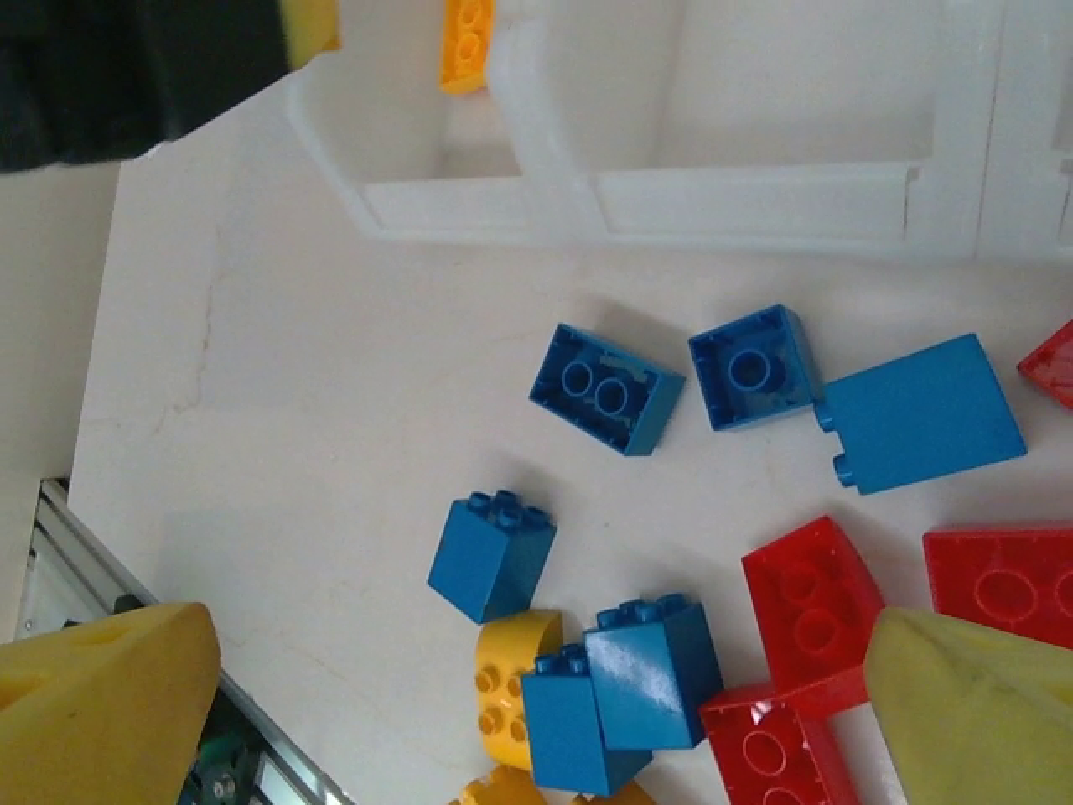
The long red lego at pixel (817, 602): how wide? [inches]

about 1.4 inches

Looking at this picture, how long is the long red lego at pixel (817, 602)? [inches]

about 2.0 inches

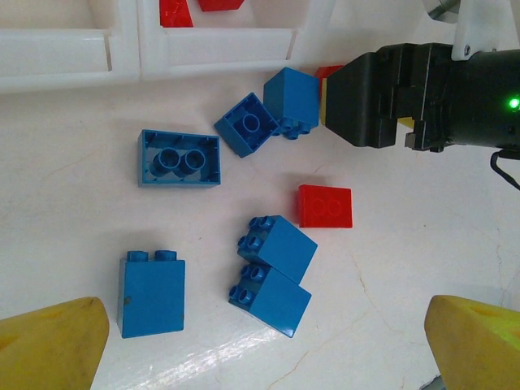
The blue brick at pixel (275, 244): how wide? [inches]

about 1.2 inches

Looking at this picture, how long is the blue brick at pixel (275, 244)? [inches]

about 1.9 inches

